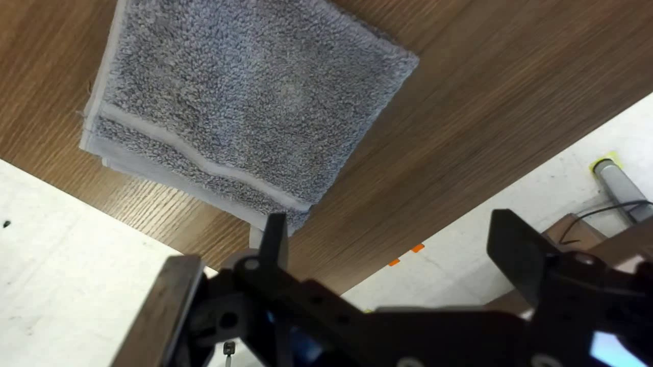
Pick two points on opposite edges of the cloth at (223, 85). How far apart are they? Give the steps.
Real size: about 16.0 cm
Edge pixels: (109, 39), (358, 141)
Apparent size = sqrt((358 - 109)^2 + (141 - 39)^2) = 269 px
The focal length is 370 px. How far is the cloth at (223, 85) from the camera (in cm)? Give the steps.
Depth = focal length * real size / apparent size = 370 * 16.0 / 269 = 22.0 cm
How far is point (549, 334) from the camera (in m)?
0.077
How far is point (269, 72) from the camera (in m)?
0.228
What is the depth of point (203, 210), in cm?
30.9
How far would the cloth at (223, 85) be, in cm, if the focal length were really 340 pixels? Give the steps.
Depth = focal length * real size / apparent size = 340 * 16.0 / 269 = 20.2 cm
